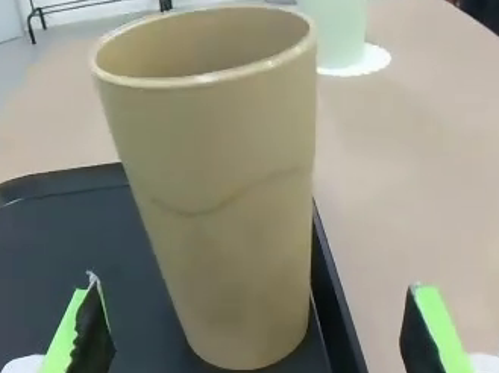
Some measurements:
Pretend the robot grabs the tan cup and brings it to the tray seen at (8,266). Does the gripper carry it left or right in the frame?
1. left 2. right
1
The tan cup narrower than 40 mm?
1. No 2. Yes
1
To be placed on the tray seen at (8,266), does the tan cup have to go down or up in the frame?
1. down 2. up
1
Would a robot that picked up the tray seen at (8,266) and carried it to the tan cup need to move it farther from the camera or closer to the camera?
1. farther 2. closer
2
